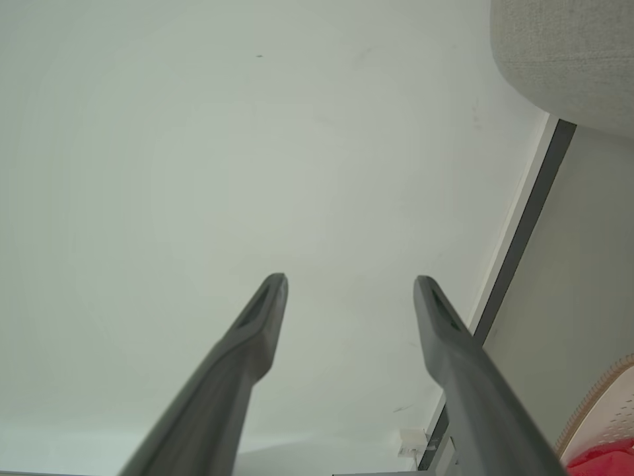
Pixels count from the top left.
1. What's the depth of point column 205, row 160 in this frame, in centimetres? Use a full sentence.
The camera is separated from point column 205, row 160 by 61.8 cm.
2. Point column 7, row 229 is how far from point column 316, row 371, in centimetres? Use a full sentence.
Taking depth into account, point column 316, row 371 and point column 7, row 229 are 73.1 cm apart.
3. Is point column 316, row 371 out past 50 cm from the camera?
yes
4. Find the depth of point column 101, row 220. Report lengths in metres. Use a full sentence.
From where the picture was taken, point column 101, row 220 is about 0.671 m away.
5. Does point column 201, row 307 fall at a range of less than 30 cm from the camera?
no
